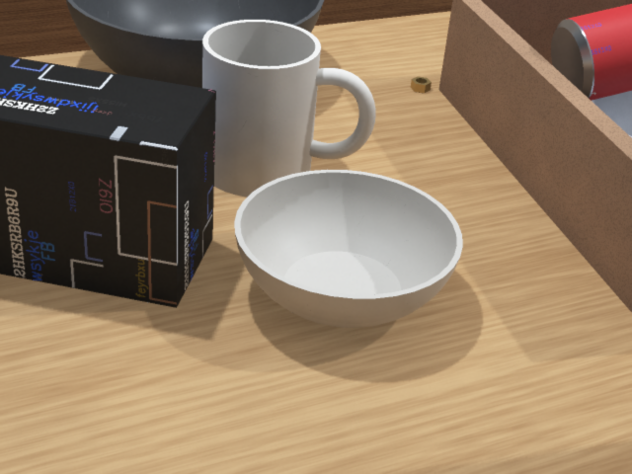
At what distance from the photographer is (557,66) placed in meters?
0.669

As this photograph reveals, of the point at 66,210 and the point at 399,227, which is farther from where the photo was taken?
the point at 399,227

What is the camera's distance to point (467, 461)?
461 millimetres

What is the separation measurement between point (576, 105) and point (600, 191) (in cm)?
5.4

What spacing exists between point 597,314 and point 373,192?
13.8 centimetres

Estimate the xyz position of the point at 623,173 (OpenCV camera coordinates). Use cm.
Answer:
(16.3, -3.4, 55.4)

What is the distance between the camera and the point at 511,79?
2.170 feet

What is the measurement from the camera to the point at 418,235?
56.9 cm

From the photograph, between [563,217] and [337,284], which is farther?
[563,217]

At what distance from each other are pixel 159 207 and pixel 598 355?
0.763 feet

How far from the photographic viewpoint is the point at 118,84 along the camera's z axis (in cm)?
53.1

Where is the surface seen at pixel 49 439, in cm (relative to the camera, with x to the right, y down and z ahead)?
(-11.6, 8.8, 45.3)

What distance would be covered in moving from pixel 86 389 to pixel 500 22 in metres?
0.374

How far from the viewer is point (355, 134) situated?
62.6cm

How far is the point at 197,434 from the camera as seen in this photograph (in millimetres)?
463

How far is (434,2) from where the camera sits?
11.141 feet

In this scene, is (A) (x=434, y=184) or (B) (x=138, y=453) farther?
(A) (x=434, y=184)
